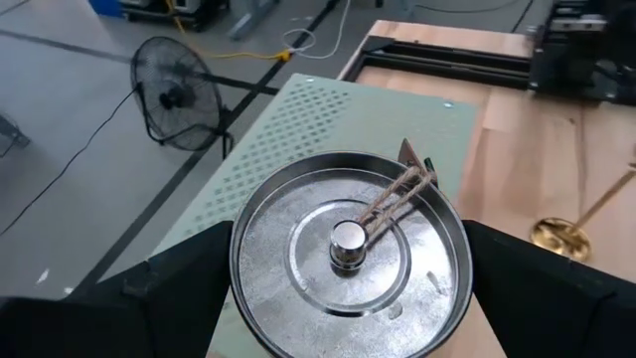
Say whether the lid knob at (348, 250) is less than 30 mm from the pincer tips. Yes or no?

yes

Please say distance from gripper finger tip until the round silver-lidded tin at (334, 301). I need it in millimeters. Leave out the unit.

22

